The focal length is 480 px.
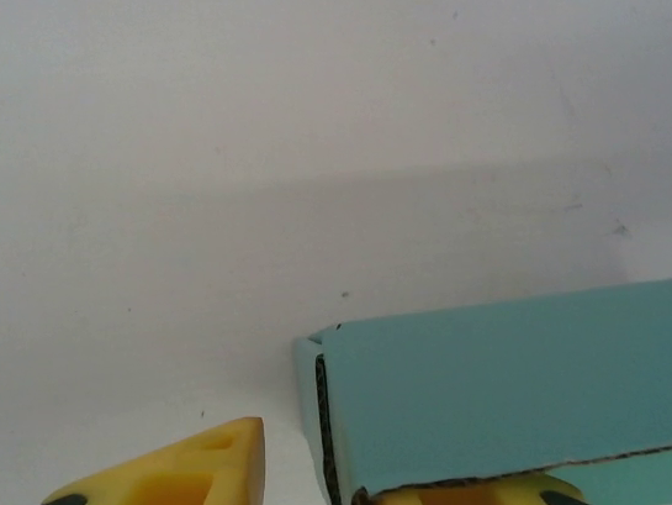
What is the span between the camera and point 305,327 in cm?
19.6

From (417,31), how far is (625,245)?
0.442ft

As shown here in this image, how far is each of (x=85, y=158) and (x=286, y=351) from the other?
0.12 meters

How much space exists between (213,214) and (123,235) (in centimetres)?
3.8

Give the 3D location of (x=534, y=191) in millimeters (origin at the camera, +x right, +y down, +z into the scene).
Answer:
(88, -27, 219)

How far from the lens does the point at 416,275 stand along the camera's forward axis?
0.21 metres

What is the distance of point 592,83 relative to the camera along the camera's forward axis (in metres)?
0.23

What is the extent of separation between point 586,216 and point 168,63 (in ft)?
0.65

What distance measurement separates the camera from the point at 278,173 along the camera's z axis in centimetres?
20.8

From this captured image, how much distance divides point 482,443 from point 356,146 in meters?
0.17

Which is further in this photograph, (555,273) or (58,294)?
(555,273)

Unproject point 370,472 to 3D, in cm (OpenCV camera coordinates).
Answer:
(0.4, 2.8, 6.1)

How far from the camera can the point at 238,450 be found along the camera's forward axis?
0.245 ft

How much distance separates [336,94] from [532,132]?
9.1 centimetres

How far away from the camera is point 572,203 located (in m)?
0.22

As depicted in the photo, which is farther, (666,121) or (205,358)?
(666,121)

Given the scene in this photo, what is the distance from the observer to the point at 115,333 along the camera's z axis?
0.615 ft

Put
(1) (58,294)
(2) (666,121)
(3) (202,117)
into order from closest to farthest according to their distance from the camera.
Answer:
(1) (58,294) → (3) (202,117) → (2) (666,121)

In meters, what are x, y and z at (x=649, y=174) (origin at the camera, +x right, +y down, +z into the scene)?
(0.142, -0.035, 0.227)

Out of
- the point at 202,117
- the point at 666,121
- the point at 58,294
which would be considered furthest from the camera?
the point at 666,121

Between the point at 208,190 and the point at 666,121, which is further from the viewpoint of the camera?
the point at 666,121

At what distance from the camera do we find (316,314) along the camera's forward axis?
198mm

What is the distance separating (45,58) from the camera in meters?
0.21
